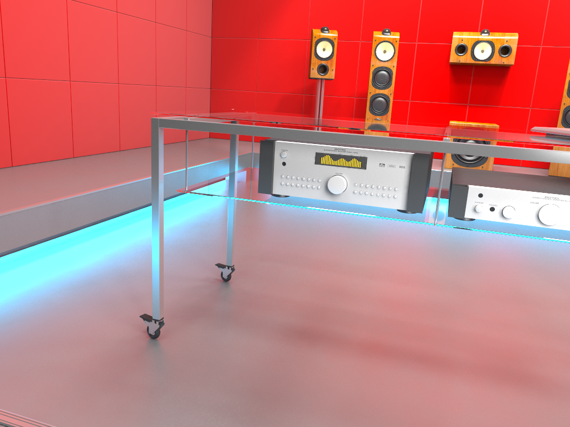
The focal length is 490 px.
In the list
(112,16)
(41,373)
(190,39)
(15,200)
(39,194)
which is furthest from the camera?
(190,39)

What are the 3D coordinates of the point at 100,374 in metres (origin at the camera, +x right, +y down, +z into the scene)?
(-0.50, 0.43, 1.32)

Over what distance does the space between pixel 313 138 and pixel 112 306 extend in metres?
0.99

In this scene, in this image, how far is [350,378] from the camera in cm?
138

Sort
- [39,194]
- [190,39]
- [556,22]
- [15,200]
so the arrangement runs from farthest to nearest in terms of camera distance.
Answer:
[190,39], [556,22], [39,194], [15,200]

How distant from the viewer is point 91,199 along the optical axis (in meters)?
2.35

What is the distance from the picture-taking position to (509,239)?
289 cm

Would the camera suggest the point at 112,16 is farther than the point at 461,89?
No

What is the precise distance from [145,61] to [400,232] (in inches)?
96.9

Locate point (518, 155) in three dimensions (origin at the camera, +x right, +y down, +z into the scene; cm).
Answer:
(51, -13, 108)

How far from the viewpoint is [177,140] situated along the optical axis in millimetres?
4579

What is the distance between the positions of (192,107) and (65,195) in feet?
8.84

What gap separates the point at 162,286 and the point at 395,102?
3548 millimetres

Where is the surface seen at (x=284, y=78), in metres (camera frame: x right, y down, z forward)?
(0.00, -1.31, 4.79)

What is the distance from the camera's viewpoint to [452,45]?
4053 millimetres

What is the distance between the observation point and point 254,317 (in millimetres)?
1708

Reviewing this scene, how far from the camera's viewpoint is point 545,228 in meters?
1.20

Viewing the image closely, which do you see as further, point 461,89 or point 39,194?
point 461,89

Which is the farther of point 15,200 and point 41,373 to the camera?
point 15,200

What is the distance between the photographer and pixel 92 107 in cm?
344

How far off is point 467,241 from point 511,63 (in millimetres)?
1929

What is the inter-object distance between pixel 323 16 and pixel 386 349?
3753 mm

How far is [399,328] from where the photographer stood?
1.69m
